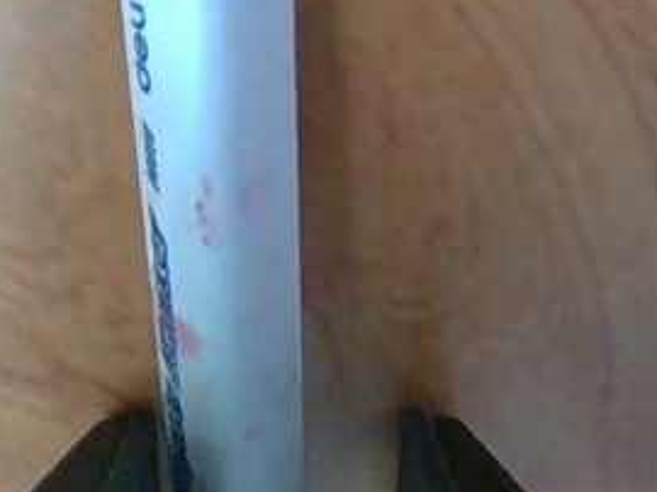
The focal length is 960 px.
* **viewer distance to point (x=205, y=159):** 0.07 m
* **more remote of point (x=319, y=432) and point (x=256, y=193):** Point (x=319, y=432)
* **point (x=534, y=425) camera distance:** 0.10 m
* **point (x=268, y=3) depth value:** 0.07 m
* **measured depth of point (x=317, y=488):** 0.10 m
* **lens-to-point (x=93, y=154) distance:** 0.08 m
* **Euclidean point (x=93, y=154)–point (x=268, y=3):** 0.02 m
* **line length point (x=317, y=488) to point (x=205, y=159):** 0.04 m
